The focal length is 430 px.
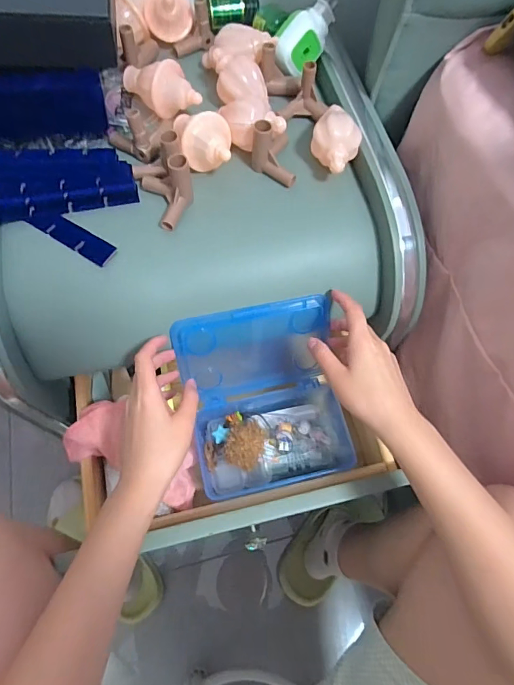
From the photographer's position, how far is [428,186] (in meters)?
0.46

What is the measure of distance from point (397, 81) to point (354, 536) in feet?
1.82

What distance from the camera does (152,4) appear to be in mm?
497

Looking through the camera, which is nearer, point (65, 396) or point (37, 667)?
point (37, 667)

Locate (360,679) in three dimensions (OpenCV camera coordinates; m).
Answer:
(0.098, 0.321, 0.404)

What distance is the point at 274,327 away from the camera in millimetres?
457

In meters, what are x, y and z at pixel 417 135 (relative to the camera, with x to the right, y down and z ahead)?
(0.176, -0.226, 0.465)

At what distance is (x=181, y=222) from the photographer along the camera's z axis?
1.403 ft

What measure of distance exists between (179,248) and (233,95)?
182 mm

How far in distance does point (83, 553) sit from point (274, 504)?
0.620 ft

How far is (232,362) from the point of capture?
1.533 ft

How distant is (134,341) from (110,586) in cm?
21.6

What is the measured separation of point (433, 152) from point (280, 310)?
8.91 inches

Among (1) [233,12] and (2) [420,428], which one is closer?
(2) [420,428]

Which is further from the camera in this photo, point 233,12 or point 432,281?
point 233,12

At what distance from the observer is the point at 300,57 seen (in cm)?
48.6

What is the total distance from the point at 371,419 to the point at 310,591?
46.8 centimetres

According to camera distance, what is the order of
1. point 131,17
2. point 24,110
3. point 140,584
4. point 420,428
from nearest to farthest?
point 420,428 → point 24,110 → point 131,17 → point 140,584

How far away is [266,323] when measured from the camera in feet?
1.48

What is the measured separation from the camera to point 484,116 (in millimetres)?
387

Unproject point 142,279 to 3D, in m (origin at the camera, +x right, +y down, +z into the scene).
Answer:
(-0.113, -0.062, 0.421)

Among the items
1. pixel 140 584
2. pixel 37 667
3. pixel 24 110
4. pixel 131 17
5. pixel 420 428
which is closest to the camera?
pixel 37 667

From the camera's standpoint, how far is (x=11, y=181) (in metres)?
0.41
